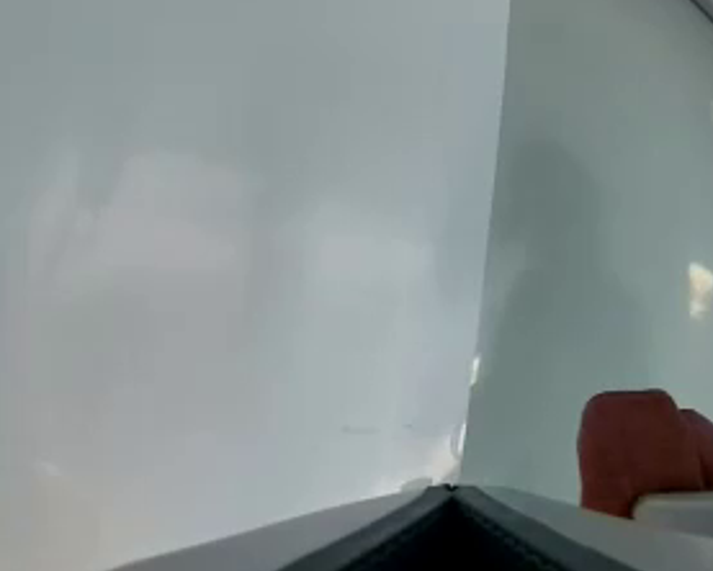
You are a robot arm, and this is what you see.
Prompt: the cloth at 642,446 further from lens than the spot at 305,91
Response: No

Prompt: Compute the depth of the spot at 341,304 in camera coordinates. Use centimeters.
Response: Maybe 42.0 cm.

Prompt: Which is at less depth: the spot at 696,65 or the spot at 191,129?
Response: The spot at 191,129 is nearer.

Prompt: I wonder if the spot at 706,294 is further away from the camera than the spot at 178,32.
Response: Yes

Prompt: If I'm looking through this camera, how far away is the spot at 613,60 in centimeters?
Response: That's 81.6 cm.

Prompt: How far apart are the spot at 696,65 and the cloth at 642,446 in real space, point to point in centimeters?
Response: approx 163.6 cm

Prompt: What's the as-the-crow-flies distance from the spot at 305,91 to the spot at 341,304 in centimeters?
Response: Best guess: 25.0 cm.

